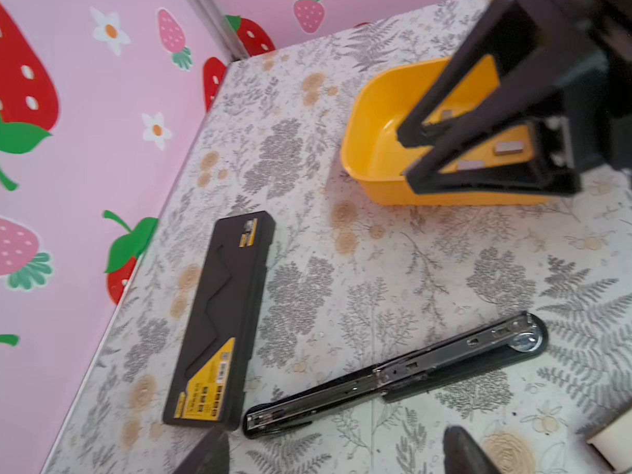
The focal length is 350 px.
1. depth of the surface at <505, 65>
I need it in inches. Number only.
6.8
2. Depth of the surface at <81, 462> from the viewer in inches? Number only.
17.3
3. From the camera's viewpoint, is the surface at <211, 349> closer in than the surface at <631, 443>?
No
